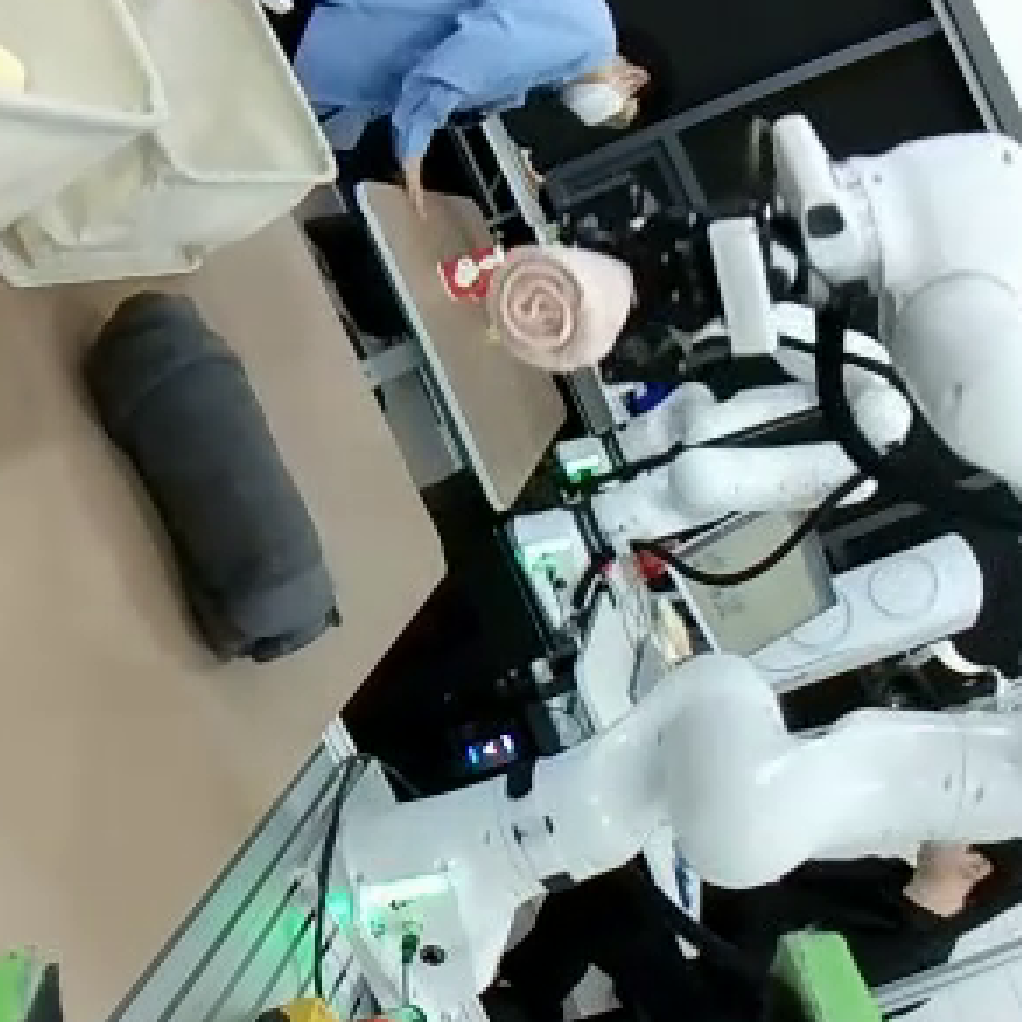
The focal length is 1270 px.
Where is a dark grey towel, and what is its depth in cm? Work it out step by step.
Position in the image: (173, 393)
Edge pixels: (130, 303), (292, 649)
Span in pixels = sqrt((292 - 130)^2 + (649 - 303)^2) = 382 px
Real span: about 20.9 cm
Distance = focal length * real span / span in pixels = 1270 * 20.9 / 382 = 69.5 cm
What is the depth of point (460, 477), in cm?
210.6
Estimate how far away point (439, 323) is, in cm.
210.4
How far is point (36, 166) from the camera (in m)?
0.489
